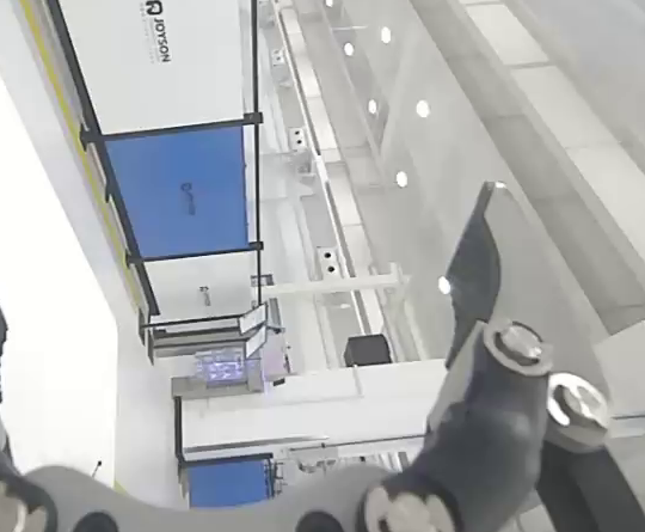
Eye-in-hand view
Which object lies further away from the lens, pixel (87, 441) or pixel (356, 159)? pixel (356, 159)
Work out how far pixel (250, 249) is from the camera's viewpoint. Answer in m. 3.84
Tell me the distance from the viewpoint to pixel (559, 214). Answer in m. 4.61
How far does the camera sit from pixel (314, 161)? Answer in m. 6.21
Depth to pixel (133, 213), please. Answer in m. 3.32
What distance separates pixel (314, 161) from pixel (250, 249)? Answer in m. 2.63
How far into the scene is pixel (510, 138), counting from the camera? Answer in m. 4.82
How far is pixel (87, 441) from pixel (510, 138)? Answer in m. 4.67
